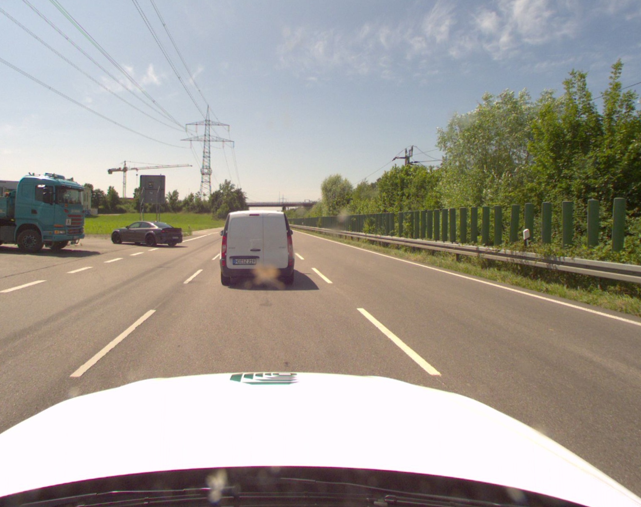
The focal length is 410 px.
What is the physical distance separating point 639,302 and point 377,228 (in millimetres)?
16833

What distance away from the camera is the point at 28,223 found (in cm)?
1600

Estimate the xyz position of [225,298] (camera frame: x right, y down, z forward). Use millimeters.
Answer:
(-1871, 850, 7866)

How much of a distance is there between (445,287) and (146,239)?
18.3 m

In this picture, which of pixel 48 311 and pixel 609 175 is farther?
pixel 609 175

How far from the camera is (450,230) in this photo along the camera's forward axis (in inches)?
605

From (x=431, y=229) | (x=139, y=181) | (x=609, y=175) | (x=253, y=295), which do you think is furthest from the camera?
(x=139, y=181)

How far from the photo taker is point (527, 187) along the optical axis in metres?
15.2

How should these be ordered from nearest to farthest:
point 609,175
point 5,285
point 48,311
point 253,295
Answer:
point 48,311, point 253,295, point 5,285, point 609,175

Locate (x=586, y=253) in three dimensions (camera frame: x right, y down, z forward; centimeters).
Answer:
(541, -5, 953)

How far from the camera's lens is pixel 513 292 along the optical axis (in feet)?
29.9

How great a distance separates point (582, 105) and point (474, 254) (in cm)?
575

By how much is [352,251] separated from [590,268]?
482 inches

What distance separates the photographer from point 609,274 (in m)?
8.65

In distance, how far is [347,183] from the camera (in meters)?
53.1

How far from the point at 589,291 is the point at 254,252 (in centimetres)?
689

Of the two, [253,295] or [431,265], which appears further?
[431,265]

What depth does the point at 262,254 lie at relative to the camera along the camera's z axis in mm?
9179

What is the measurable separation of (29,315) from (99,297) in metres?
1.58

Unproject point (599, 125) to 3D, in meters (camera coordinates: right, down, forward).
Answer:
(8.28, -3.88, 13.55)

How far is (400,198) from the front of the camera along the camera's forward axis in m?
27.2

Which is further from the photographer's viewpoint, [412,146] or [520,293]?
[412,146]

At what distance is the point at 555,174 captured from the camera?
46.7 feet
